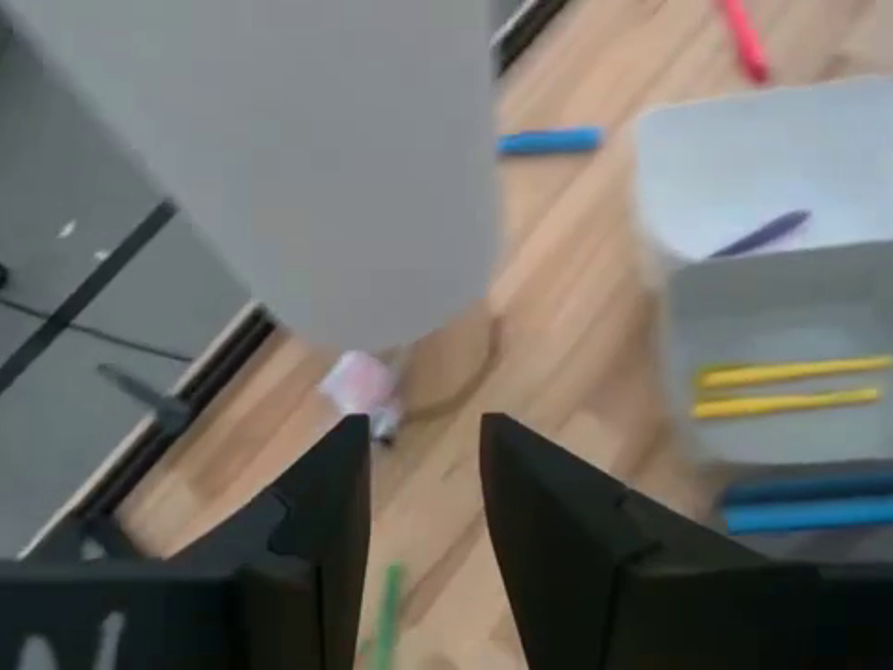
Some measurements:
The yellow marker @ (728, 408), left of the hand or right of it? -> right
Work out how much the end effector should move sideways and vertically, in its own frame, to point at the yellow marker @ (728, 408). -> 24.7 cm to the right and 14.1 cm down
